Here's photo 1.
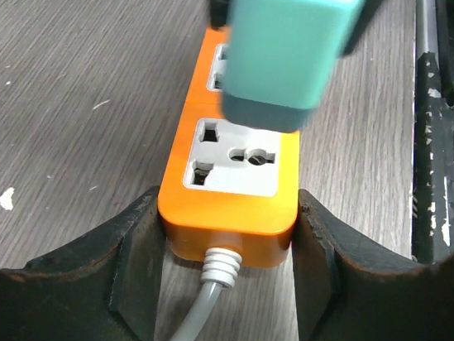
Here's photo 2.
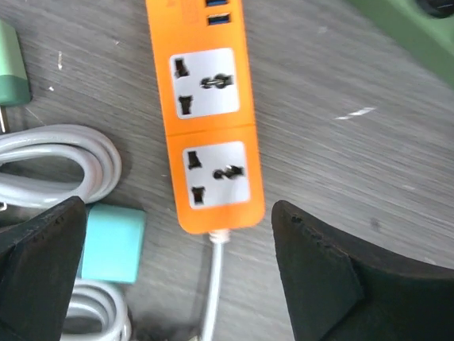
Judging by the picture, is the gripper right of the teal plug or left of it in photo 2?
Right
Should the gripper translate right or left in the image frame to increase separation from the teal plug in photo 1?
Left
